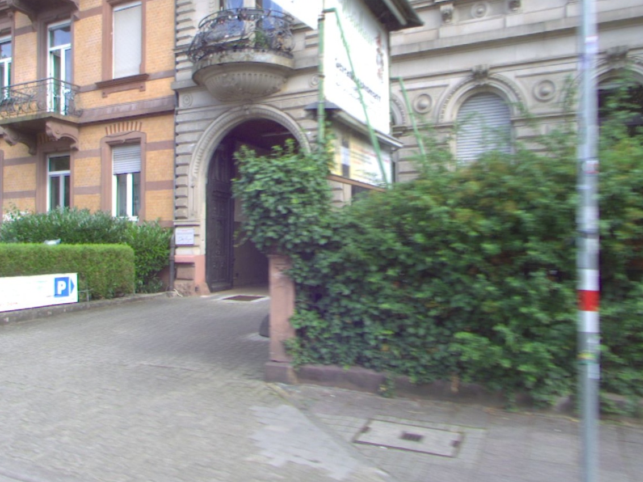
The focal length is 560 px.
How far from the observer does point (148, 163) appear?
45.7ft

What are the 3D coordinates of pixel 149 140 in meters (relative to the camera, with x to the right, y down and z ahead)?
(-4.44, -2.48, 13.96)

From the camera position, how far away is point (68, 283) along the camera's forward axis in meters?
10.5

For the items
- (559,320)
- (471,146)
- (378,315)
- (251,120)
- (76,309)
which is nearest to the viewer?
(559,320)

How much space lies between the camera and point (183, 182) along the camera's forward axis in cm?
1332

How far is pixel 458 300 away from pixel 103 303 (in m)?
8.33

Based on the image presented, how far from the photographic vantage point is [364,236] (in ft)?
18.2

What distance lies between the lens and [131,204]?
570 inches

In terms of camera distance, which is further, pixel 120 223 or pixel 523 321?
pixel 120 223

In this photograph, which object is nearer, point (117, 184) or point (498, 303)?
point (498, 303)

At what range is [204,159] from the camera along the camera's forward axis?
13.3 m

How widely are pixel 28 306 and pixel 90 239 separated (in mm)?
3638

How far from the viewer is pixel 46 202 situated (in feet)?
51.1

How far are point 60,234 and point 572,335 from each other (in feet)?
38.1

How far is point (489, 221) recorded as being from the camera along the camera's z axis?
4764mm

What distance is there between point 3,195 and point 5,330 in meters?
9.26

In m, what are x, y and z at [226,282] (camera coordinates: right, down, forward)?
(-2.55, 1.06, 14.65)

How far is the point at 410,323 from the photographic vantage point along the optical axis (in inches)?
207

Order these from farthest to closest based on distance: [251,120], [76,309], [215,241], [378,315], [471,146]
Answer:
[215,241]
[251,120]
[471,146]
[76,309]
[378,315]

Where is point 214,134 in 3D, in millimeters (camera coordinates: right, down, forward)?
(-2572, -2447, 13117)

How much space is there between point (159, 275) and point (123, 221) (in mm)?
1588

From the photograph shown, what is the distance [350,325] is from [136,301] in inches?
311
